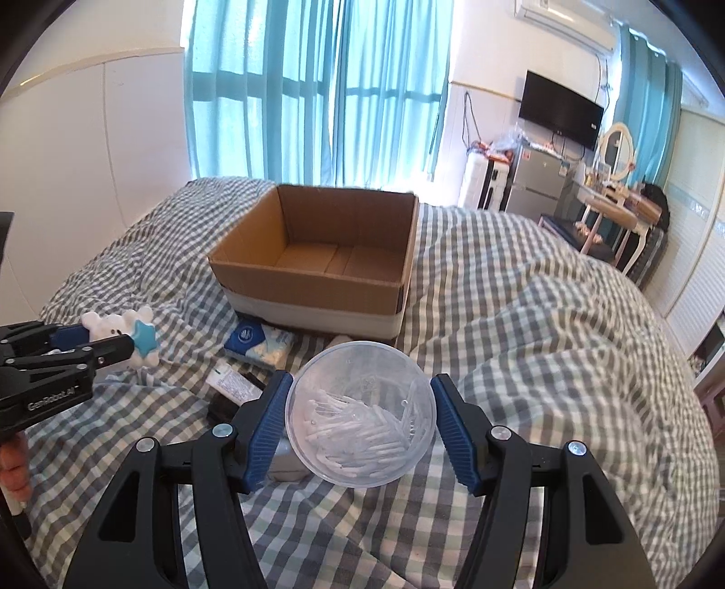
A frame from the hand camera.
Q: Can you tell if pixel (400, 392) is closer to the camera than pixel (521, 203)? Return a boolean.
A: True
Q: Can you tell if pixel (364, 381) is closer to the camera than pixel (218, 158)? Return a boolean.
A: True
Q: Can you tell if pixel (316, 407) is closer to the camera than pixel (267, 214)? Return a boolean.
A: True
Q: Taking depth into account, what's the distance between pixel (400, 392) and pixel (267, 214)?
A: About 355 mm
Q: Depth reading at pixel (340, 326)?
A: About 308 mm
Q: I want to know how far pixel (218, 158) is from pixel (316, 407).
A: About 1324 mm
